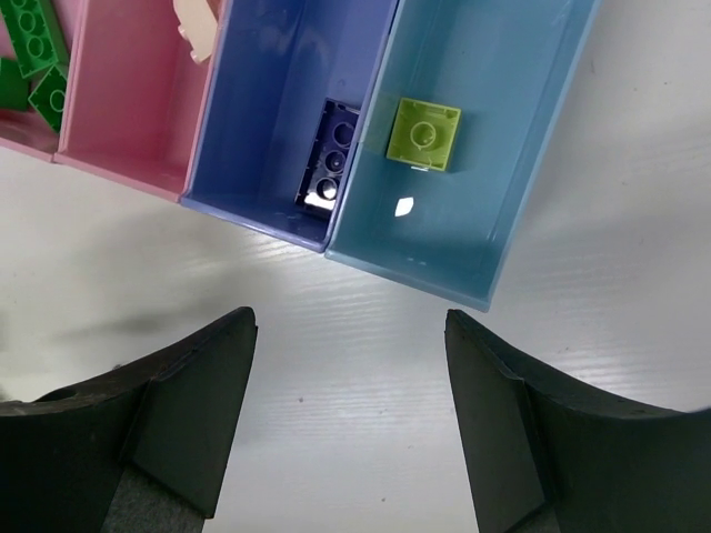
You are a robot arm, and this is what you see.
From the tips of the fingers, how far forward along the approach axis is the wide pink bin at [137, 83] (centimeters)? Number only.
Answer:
15.5
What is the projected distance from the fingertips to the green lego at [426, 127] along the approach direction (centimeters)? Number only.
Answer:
11.7
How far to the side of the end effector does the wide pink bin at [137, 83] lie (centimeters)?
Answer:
left 12.6
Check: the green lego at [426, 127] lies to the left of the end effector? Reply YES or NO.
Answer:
NO
